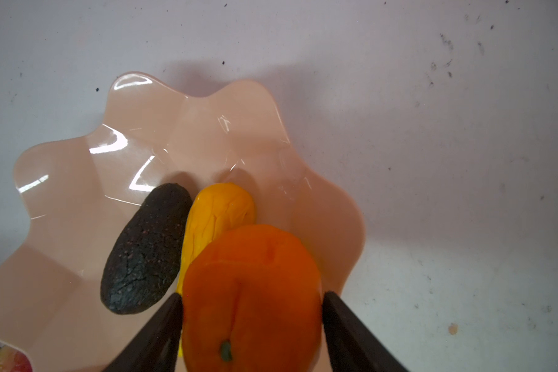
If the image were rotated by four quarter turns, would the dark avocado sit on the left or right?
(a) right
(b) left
b

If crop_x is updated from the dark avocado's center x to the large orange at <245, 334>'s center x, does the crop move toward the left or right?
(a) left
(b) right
b

